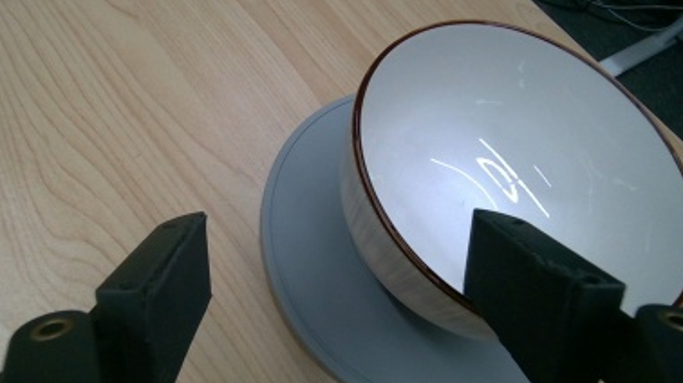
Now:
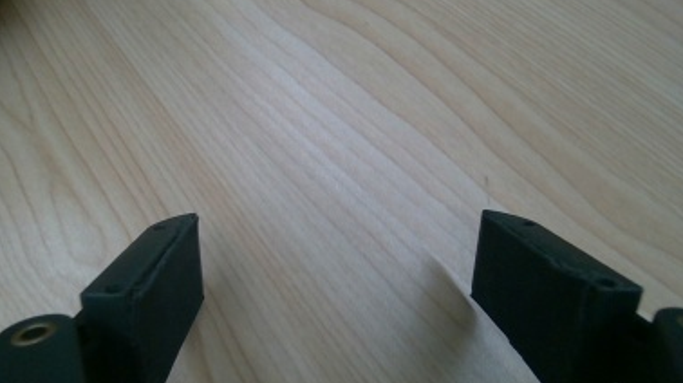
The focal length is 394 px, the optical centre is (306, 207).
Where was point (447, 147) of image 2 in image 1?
out of view
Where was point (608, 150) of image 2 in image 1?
out of view
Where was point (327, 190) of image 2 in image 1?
out of view
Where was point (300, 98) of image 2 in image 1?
out of view
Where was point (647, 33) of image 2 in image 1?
out of view
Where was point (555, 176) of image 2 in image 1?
out of view
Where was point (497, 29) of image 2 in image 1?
out of view
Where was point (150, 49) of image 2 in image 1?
out of view
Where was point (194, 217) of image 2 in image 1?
on the gripper
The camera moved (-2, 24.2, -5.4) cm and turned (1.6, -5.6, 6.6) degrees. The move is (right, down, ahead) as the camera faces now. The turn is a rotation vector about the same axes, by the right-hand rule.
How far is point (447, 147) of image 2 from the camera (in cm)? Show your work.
In image 1: out of view, so can't triangulate
Depth by eye: about 12.8 cm
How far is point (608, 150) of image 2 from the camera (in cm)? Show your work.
In image 1: out of view, so can't triangulate
Depth by eye: about 13.2 cm
